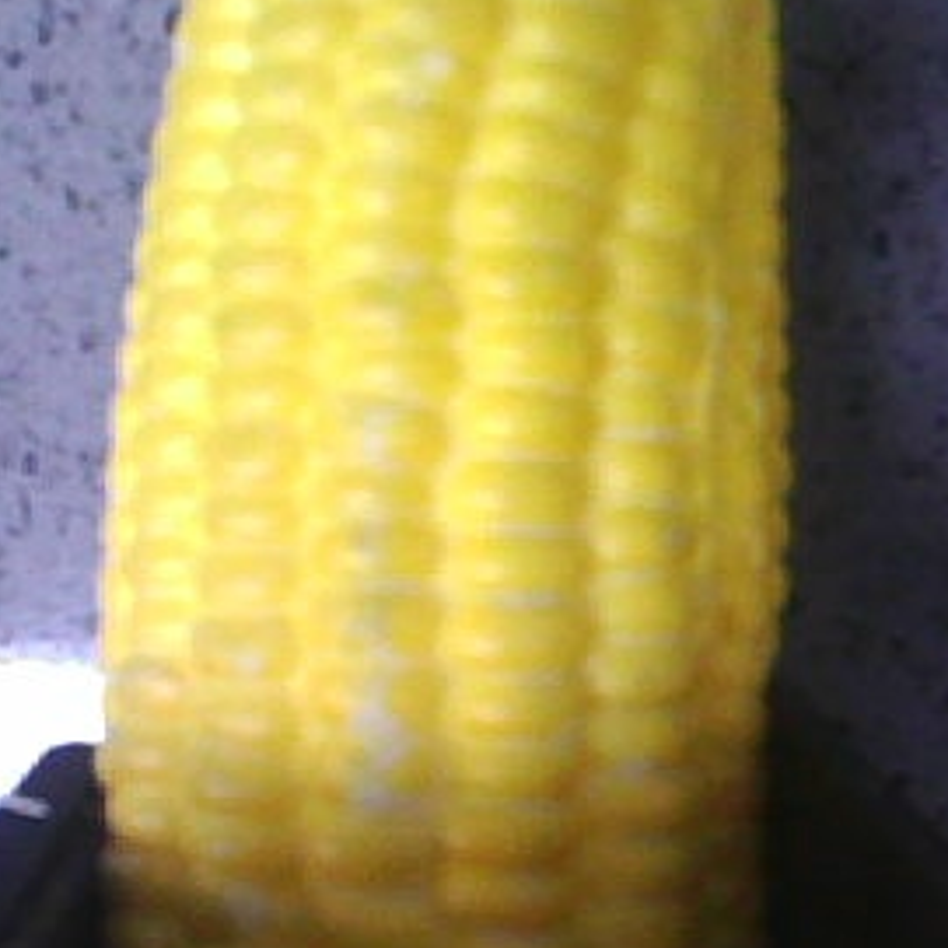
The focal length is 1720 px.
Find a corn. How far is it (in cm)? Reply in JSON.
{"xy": [446, 477], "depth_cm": 9.4}
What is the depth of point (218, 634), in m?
0.095
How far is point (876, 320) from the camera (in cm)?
13.9
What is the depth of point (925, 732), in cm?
13.7
